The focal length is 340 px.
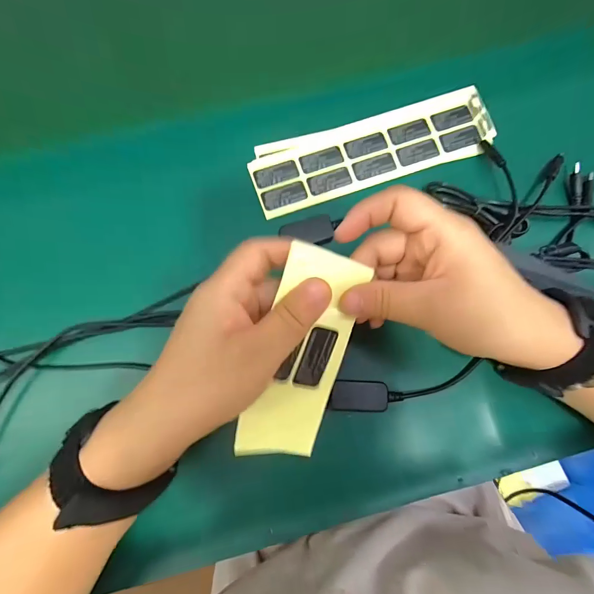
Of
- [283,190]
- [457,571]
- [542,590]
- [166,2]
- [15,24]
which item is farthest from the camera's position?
[166,2]

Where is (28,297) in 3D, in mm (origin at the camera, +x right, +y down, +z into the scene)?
(-423, 1, 535)

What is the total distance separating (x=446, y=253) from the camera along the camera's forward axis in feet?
0.555

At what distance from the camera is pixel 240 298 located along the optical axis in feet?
0.558

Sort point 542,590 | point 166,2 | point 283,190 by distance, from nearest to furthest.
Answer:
point 542,590 → point 283,190 → point 166,2

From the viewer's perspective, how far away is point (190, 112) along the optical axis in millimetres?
757

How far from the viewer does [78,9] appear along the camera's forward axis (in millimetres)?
595

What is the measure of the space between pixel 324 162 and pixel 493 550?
29.6 centimetres

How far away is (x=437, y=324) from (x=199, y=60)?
2.668 feet

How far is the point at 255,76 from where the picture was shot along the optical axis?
0.774 m

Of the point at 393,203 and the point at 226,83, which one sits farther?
the point at 226,83

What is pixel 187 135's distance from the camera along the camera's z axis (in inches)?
30.21

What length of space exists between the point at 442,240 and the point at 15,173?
64.8cm

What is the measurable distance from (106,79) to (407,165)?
2.150ft

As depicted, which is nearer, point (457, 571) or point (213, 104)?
point (457, 571)

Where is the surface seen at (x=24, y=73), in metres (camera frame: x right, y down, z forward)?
(-0.434, -0.357, 0.542)

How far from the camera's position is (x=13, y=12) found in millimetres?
521

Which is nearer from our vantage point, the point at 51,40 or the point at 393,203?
the point at 393,203

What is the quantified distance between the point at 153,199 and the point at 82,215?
15.7cm

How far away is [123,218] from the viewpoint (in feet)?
2.304

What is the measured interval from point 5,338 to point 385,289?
56.6cm

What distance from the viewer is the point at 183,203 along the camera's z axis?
79.8 centimetres

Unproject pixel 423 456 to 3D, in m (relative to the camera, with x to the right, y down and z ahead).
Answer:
(0.098, 0.123, 0.262)
